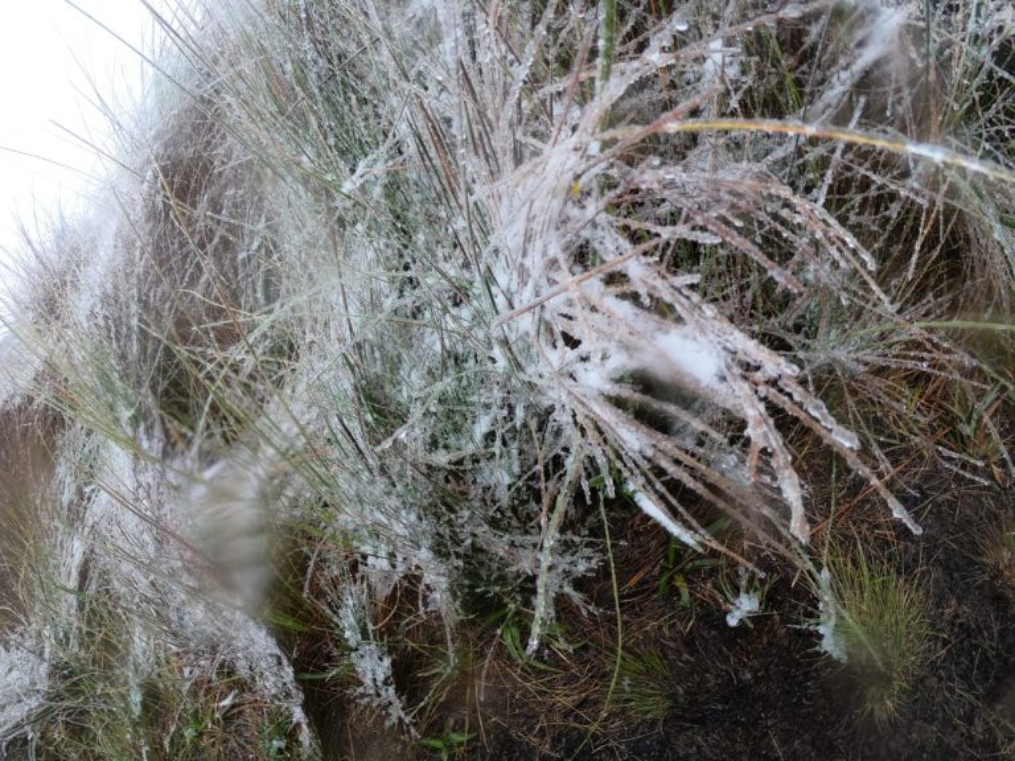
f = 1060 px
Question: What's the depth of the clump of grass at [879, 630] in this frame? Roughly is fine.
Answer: Approx. 98 cm.

